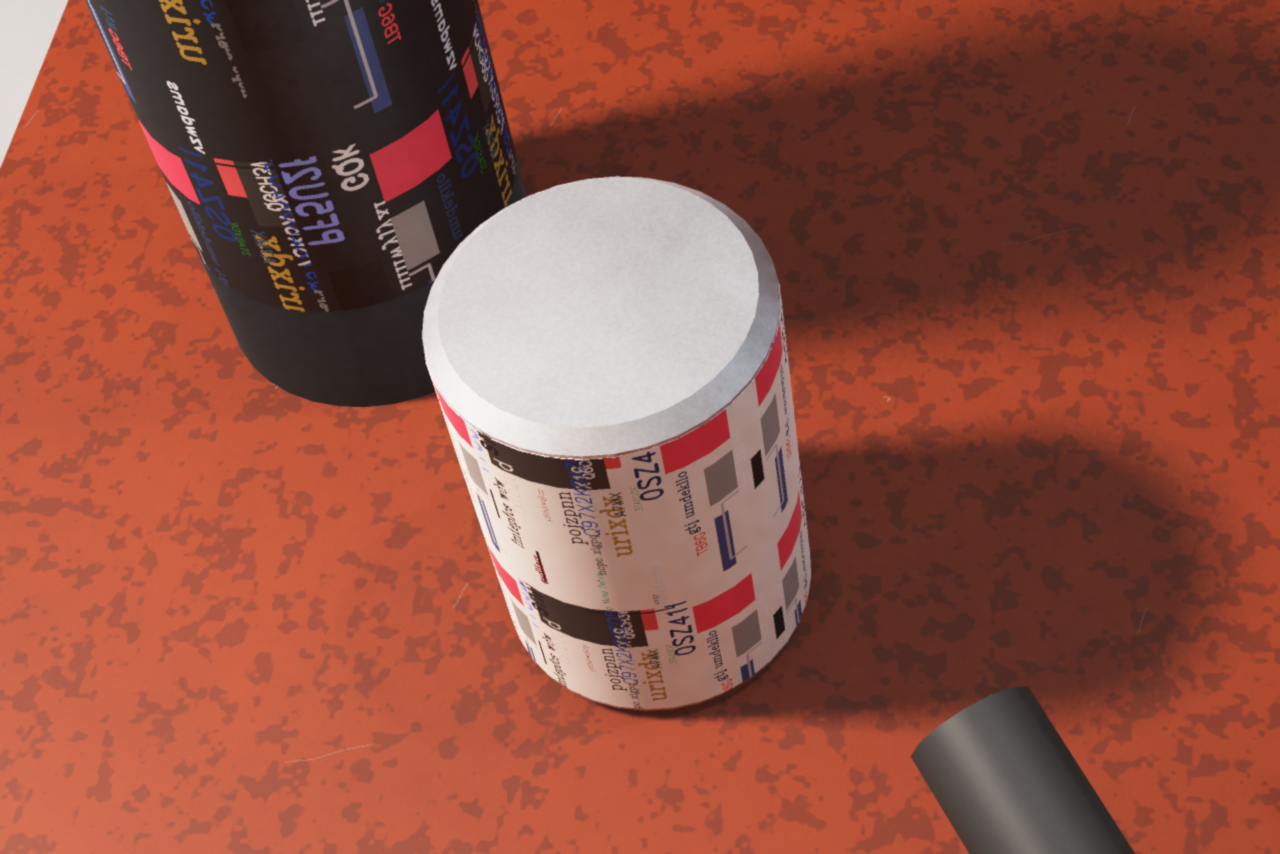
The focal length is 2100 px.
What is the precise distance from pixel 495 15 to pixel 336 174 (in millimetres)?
172

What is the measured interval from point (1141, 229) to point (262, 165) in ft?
0.770

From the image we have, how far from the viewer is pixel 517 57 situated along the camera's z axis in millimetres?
633

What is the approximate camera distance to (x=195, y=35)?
0.454 meters

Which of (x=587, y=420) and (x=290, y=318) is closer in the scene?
(x=587, y=420)

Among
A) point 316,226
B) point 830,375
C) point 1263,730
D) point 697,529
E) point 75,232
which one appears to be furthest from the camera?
point 75,232

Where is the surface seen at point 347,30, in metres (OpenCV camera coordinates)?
(-0.064, -0.087, 0.461)

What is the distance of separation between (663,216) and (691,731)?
0.126 meters

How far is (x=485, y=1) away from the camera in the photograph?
650mm

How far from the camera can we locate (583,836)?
47.7cm

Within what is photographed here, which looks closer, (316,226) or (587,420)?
(587,420)

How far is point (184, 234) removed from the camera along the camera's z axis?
60.7 centimetres

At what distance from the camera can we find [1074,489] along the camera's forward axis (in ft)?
1.693

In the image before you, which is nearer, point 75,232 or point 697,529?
point 697,529

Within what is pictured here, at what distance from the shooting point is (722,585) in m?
0.456

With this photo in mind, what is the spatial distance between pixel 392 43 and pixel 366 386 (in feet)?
0.367

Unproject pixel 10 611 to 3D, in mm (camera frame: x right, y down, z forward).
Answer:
(-160, 47, 535)

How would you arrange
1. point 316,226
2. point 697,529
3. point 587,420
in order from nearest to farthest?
point 587,420 → point 697,529 → point 316,226

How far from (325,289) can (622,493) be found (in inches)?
5.33

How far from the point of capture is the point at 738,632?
473mm

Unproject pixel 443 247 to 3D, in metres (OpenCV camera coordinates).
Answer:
(-0.049, -0.045, 0.524)

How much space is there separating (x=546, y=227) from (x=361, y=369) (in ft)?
0.400

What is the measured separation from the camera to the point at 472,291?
1.418 feet
